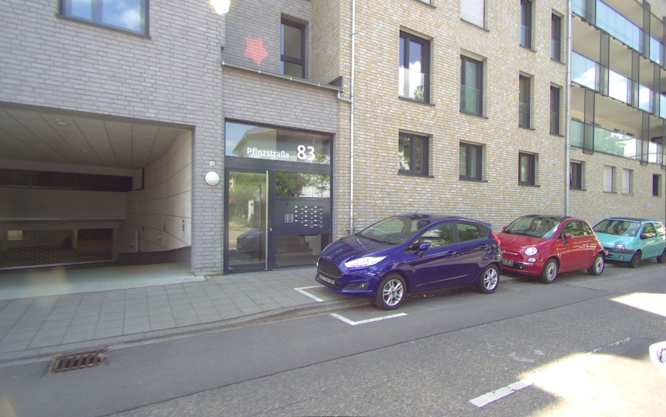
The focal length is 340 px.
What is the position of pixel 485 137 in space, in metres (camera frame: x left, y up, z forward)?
(-5.22, 2.46, 11.92)

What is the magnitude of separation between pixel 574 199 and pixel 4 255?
33197 millimetres

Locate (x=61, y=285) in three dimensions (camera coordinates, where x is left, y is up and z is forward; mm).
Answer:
(14131, -3696, 17622)

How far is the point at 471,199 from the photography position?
1153 centimetres

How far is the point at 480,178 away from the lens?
39.5 feet

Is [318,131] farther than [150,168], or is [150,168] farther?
[150,168]

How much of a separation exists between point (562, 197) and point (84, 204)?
23546 millimetres

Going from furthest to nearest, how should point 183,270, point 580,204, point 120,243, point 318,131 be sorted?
point 120,243 → point 580,204 → point 318,131 → point 183,270

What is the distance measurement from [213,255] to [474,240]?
530 centimetres

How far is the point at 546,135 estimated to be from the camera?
1398cm

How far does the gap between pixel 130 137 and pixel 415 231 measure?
9.32 m

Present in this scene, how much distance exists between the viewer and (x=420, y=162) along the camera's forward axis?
10910 millimetres

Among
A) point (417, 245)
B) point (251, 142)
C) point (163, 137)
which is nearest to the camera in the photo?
point (417, 245)

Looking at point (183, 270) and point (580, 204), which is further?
point (580, 204)

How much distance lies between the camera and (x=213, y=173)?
23.7ft

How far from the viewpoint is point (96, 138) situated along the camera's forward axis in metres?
10.6

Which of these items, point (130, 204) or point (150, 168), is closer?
point (150, 168)

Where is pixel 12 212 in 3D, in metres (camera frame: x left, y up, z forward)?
(15.60, -0.06, 16.48)

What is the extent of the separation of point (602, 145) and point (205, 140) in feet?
60.5

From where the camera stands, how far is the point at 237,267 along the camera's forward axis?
7.73m

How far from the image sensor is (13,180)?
16767 millimetres

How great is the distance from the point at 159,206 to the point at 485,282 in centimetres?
1200

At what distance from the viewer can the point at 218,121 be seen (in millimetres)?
7224
